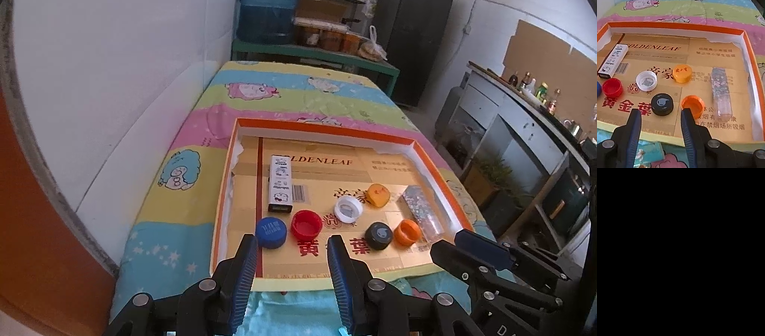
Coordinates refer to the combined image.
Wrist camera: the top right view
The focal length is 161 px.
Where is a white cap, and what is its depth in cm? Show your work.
Pixel: (646, 81)
Opposite edges: (635, 82), (657, 79)
Size in pixels = sqrt((657 - 635)^2 + (82 - 79)^2) = 22 px
Real size: about 3.3 cm
Depth = focal length * real size / size in pixels = 161 * 3.3 / 22 = 24.1 cm
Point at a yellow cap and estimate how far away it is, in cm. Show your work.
Pixel: (682, 73)
Opposite edges: (672, 73), (692, 73)
Size in pixels = 692 - 672 = 20 px
Real size: about 3.0 cm
Depth = focal length * real size / size in pixels = 161 * 3.0 / 20 = 24.1 cm
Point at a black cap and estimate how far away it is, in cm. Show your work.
Pixel: (662, 104)
Opposite edges: (661, 93), (663, 116)
Size in pixels = sqrt((663 - 661)^2 + (116 - 93)^2) = 23 px
Real size: about 3.1 cm
Depth = focal length * real size / size in pixels = 161 * 3.1 / 23 = 21.7 cm
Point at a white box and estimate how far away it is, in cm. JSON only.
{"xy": [613, 65], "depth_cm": 26.5}
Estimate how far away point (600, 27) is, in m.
0.405
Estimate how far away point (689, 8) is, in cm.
44.8
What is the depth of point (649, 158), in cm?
16.0
